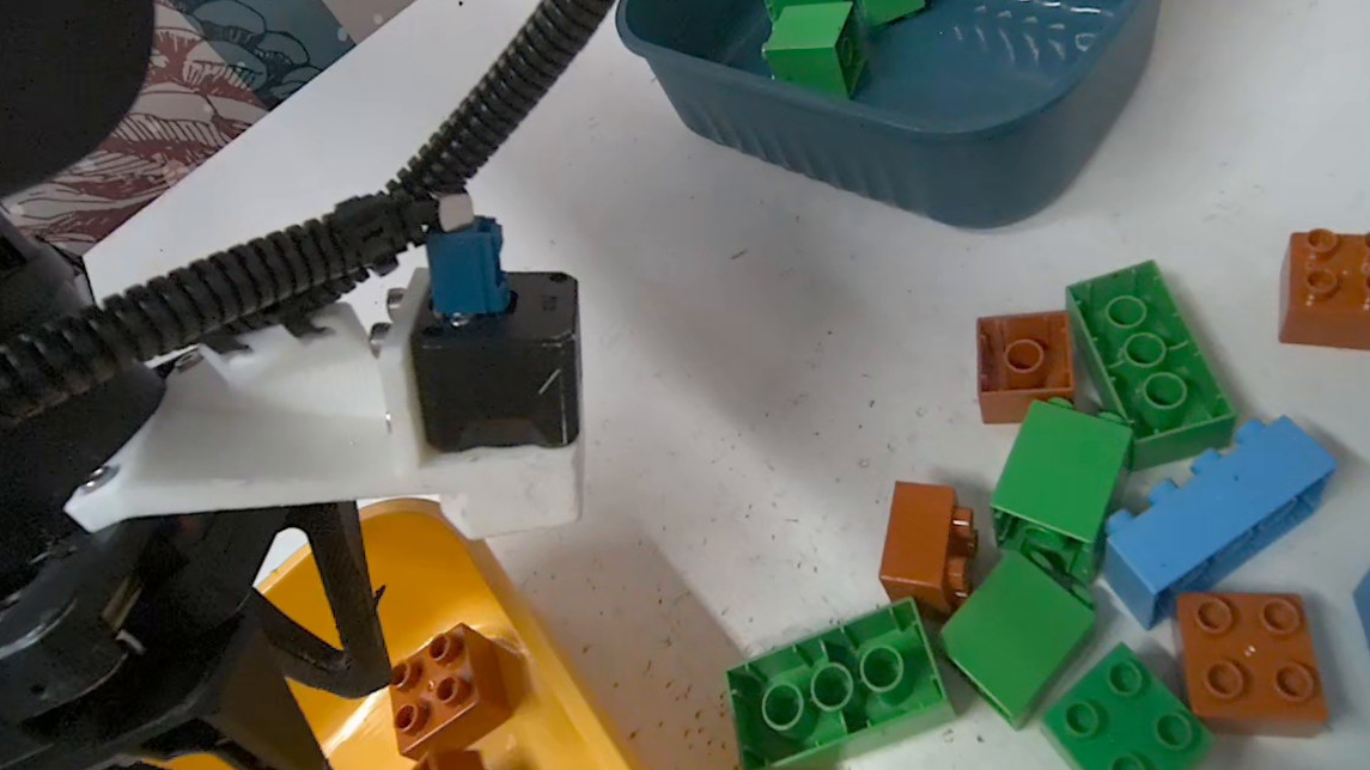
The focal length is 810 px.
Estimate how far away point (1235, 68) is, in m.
0.35
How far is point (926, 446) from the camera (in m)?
0.30
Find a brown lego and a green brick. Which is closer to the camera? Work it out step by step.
Brown lego: at (1345, 273), depth ≈ 26.7 cm
Green brick: at (1121, 731), depth ≈ 21.7 cm
Depths: 21.7 < 26.7
Answer: green brick
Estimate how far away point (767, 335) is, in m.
0.35
